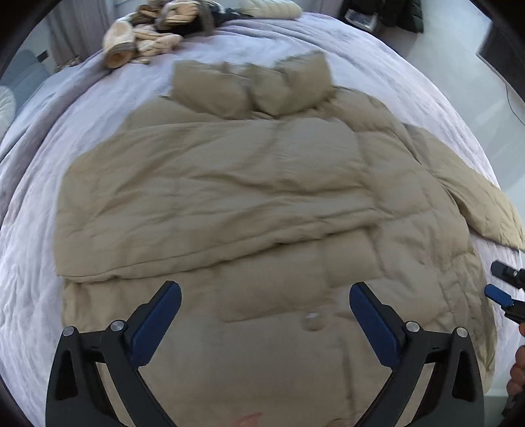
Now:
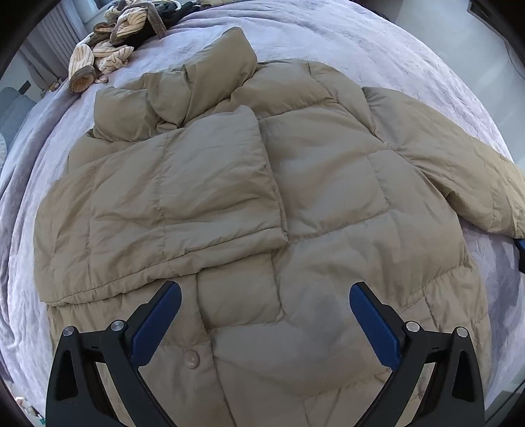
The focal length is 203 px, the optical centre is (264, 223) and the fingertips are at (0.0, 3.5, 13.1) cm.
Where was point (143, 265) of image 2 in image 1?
[269, 229]
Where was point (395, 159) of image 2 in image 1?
[430, 177]
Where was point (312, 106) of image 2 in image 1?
[379, 131]
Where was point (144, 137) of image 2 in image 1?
[236, 117]
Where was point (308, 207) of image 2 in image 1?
[384, 200]
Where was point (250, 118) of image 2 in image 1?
[347, 129]
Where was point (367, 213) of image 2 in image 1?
[419, 208]
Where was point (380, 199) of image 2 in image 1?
[425, 201]
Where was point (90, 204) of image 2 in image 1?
[178, 163]
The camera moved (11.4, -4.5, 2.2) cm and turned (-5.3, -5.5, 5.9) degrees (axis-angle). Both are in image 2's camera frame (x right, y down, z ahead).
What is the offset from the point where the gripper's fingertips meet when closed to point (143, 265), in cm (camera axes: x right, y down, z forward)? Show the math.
Same point in image 1: (269, 229)
Lens distortion: too large to triangulate
Estimated depth ≈ 14.1 cm
Right of the camera ≈ -9.8 cm
Down from the camera ≈ 3.4 cm
From the fingertips = (right, down, depth) − fingertips = (-9.8, 3.4, 14.1) − (0.0, 3.5, 13.1) = (-9.8, -0.1, 1.0) cm
Is that point where the fingertips would close? no
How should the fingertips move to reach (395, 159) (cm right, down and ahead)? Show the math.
Same point in image 1: (430, 177)
Lens distortion: too large to triangulate
Estimated depth ≈ 15.0 cm
Right of the camera ≈ 12.0 cm
Down from the camera ≈ -5.9 cm
From the fingertips = (right, down, depth) − fingertips = (12.0, -5.9, 15.0) − (0.0, 3.5, 13.1) = (12.0, -9.4, 1.9) cm
Is that point where the fingertips would close? no
